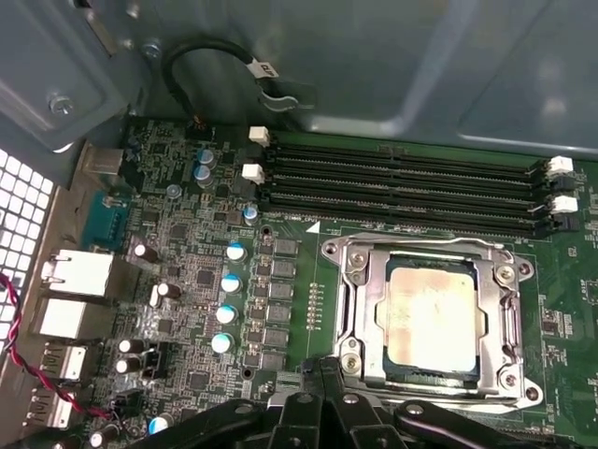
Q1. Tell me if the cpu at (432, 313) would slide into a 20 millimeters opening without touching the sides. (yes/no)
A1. no

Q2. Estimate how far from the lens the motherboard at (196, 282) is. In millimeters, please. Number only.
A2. 176

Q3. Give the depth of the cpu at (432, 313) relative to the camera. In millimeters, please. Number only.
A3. 164

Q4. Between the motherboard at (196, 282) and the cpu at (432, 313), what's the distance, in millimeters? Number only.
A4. 109

